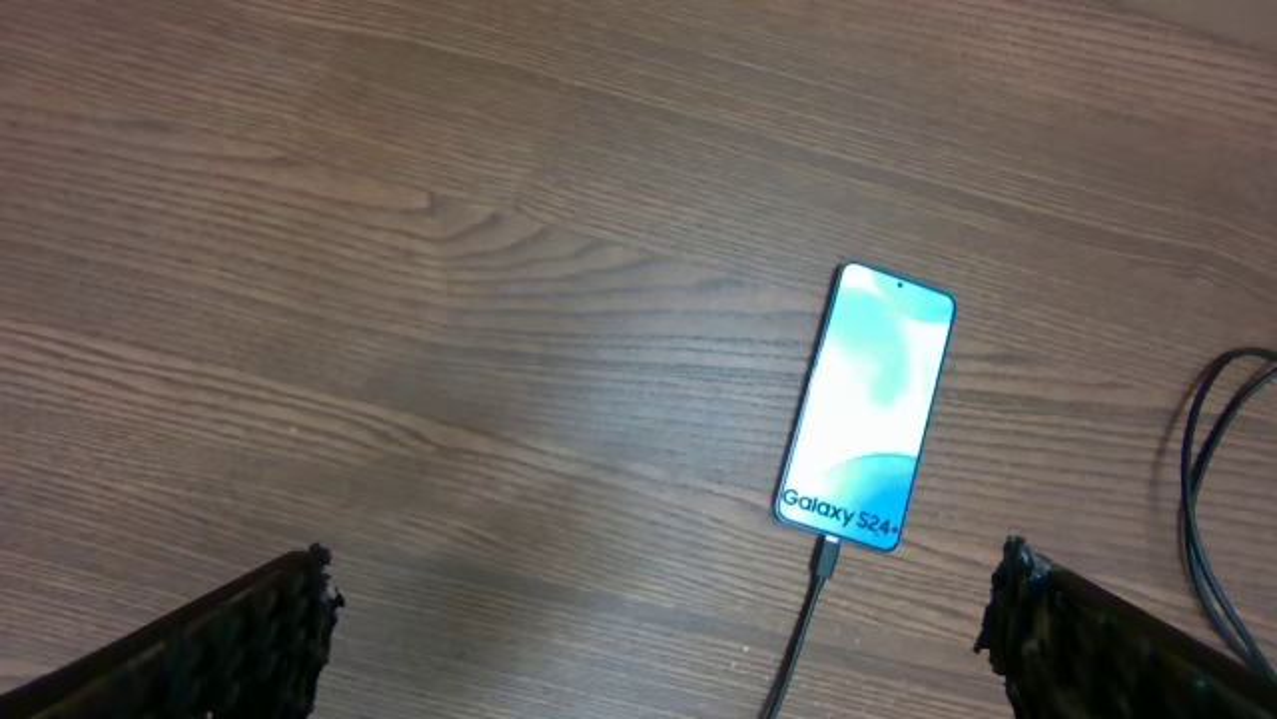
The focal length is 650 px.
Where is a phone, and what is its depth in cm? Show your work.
Position in the image: (845, 492)
Edge pixels: (834, 535), (902, 279)
Apparent size = √((902 - 834)² + (535 - 279)²) = 265 px
Real size ≈ 15.5 cm
Distance = focal length × real size / apparent size = 650 × 15.5 / 265 = 38.0 cm
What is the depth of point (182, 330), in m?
0.34
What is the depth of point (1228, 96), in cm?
43.9
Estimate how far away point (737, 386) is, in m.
0.38
